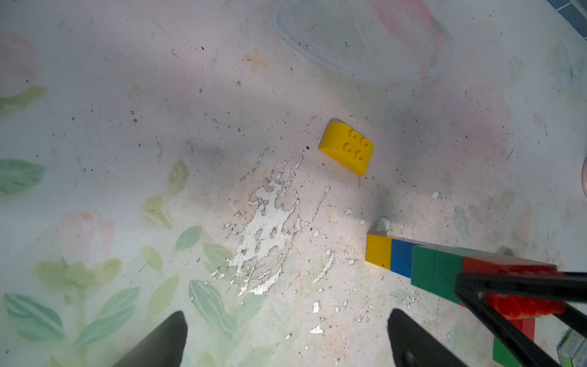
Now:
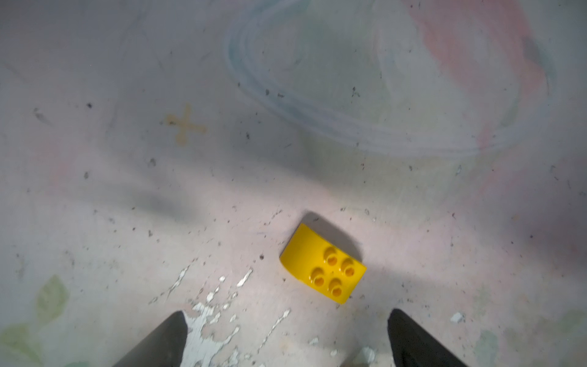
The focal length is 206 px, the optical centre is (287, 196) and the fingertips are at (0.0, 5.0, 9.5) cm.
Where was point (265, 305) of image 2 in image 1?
[313, 183]
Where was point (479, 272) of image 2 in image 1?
[441, 161]
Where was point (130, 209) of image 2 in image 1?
[226, 113]
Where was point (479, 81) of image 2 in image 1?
[412, 40]
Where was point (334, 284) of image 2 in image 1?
[357, 152]
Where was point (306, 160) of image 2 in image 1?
[326, 84]
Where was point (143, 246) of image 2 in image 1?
[235, 138]
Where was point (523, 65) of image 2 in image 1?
[433, 32]
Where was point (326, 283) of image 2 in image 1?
[352, 152]
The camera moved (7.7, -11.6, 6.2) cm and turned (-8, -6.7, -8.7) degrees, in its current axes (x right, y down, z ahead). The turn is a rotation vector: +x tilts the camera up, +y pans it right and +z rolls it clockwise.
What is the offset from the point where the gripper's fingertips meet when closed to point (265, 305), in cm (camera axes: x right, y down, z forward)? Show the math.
Same point in image 1: (313, 183)
Lens distortion: small
Without the rotation = (313, 183) rotated by (8, 6.7, 8.7) degrees = (343, 159)
Disparity in y = 159 - 305 = -146 px
Pixels from centre = 159 - 196 = -37 px
Depth = (focal length * move down - pixels from centre * move ahead) / disparity = (206 * (-11.6) - (-37) * 6.2) / (-146) = (-2389.6 - (-229.4)) / (-146) = -2160.2 / (-146) = 14.8 cm
Right of the camera ≈ -1.5 cm
Down from the camera ≈ 7.3 cm
Offset = (right, down, depth) - fingertips = (-1.5, 7.3, 14.8) - (0.0, 5.0, 9.5) = (-1.5, 2.3, 5.3) cm
Between the fingers? no
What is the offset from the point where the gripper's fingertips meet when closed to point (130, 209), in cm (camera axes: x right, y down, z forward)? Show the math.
Same point in image 1: (226, 113)
Lens distortion: small
Without the rotation = (226, 113) rotated by (8, 6.7, 8.7) degrees = (264, 73)
Disparity in y = 73 - 209 = -136 px
Pixels from centre = 73 - 196 = -123 px
Depth = (focal length * move down - pixels from centre * move ahead) / disparity = (206 * (-11.6) - (-123) * 6.2) / (-136) = (-2389.6 - (-762.6)) / (-136) = -1627 / (-136) = 12.0 cm
Right of the camera = (x - centre x) * depth / focal length = (130 - 287) * 12.0 / 206 = -9.1 cm
Down from the camera = (y - centre y) * depth / focal length = (209 - 196) * 12.0 / 206 = 0.8 cm
Offset = (right, down, depth) - fingertips = (-9.1, 0.8, 12.0) - (0.0, 5.0, 9.5) = (-9.1, -4.2, 2.5) cm
Between the fingers? no
